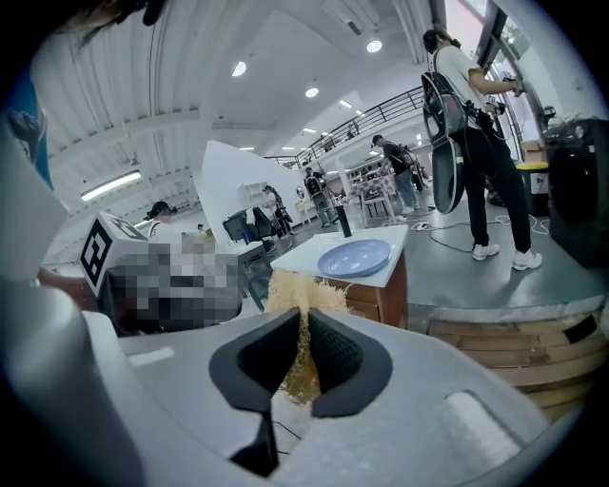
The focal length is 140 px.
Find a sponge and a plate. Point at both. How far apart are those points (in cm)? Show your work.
Sponge: at (302, 285), depth: about 11.3 cm
Plate: at (354, 257), depth: about 49.1 cm
Offset in the image plane: about 18.1 cm
Depth offset = 49.1 - 11.3 = 37.8 cm
Distance = sqrt(offset in the image plane^2 + depth offset^2) = sqrt(18.1^2 + 37.8^2) = 41.9 cm
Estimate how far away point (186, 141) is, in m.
1.75
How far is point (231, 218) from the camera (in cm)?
272.1
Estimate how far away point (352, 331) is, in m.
0.07
